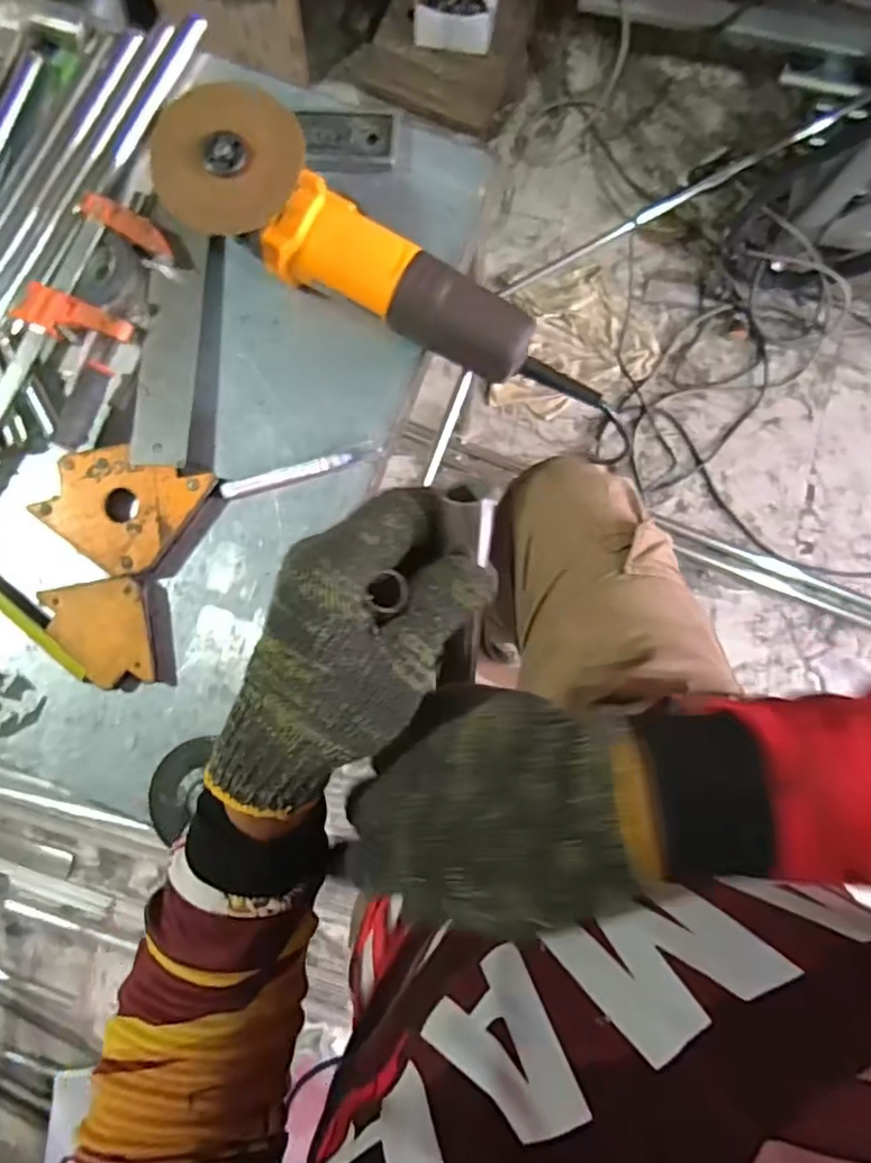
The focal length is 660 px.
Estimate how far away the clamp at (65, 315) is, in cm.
51.2
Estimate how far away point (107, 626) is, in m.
0.51
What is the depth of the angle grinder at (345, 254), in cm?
46.8
